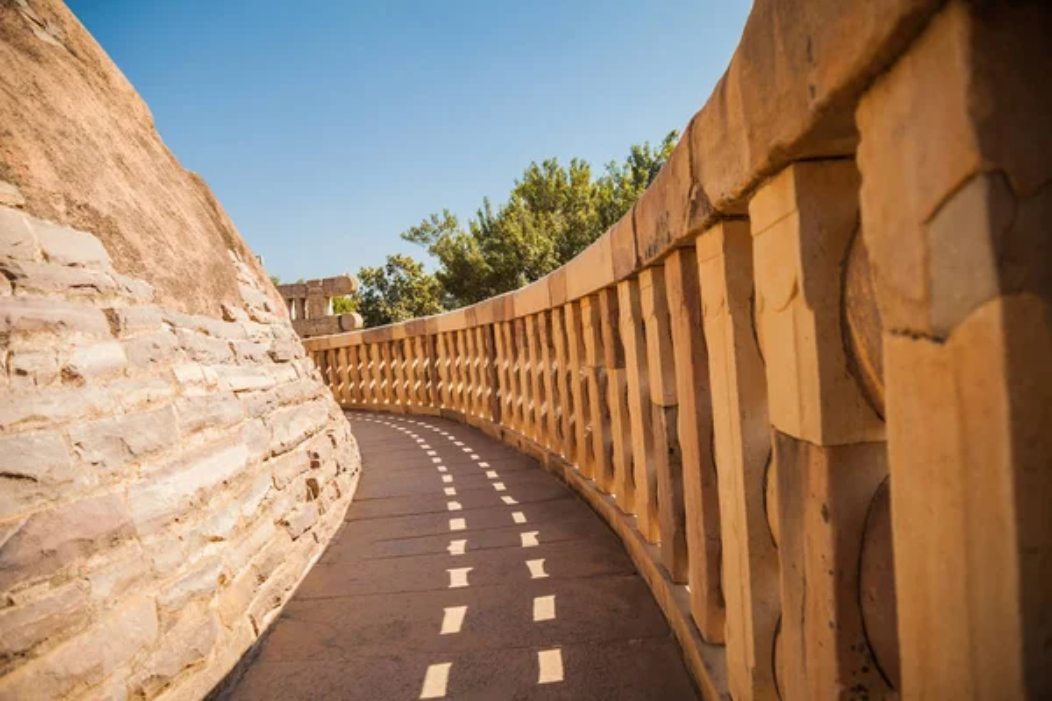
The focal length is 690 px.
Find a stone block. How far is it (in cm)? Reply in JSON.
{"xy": [809, 302], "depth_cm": 149.9}
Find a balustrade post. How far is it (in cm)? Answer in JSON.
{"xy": [742, 460], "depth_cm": 189.7}
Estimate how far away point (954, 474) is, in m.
1.16
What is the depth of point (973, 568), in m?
1.14
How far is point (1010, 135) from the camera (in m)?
1.09
